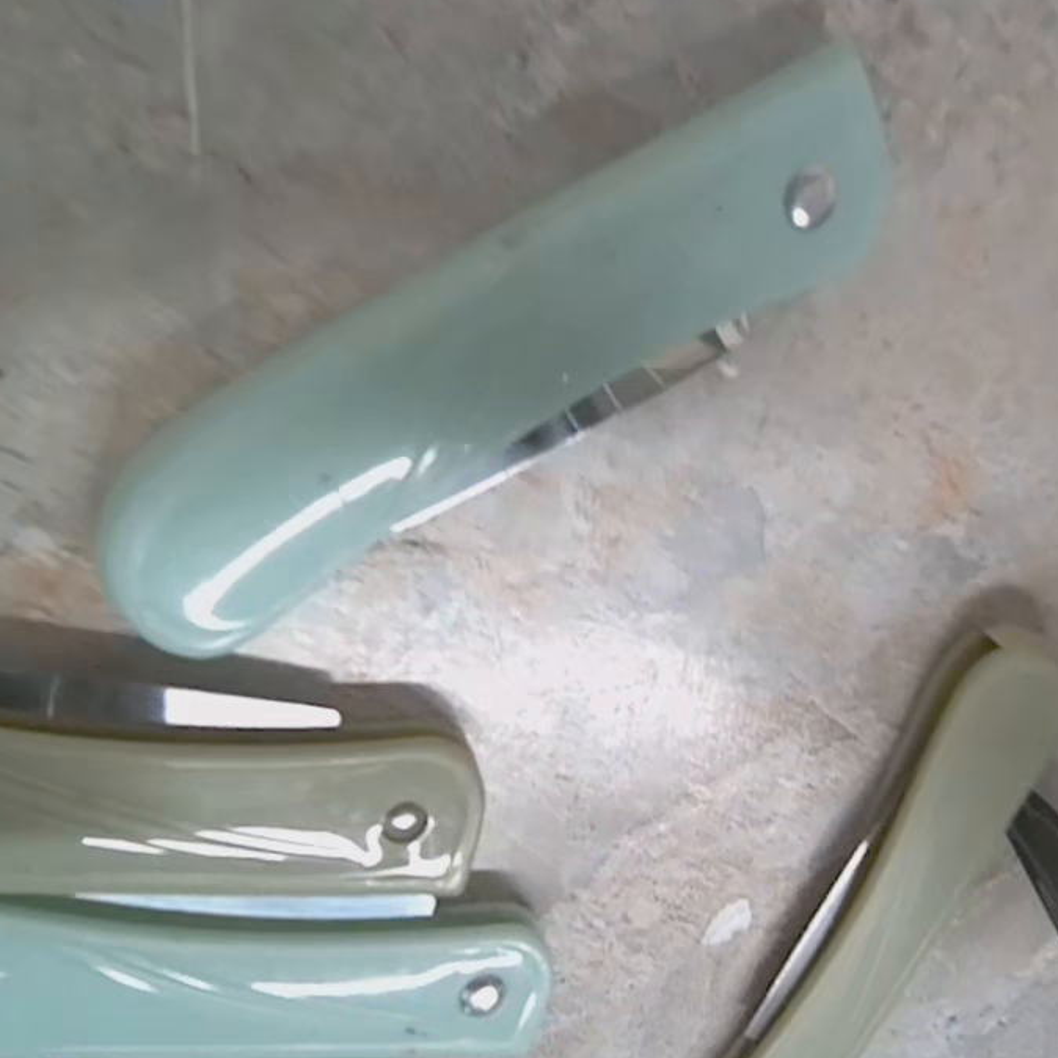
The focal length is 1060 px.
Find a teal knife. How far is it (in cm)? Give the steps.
Position in the image: (581, 313)
Endpoints: (107, 590), (881, 126)
Span in pixels = √((881 - 107)² + (590 - 126)²) = 902 px
Actual span ≈ 9.5 cm
Depth = focal length × actual span / span in pixels = 1060 × 9.5 / 902 = 11.2 cm
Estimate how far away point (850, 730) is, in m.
0.16
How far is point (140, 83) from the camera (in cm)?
10.0
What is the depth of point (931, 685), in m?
0.17
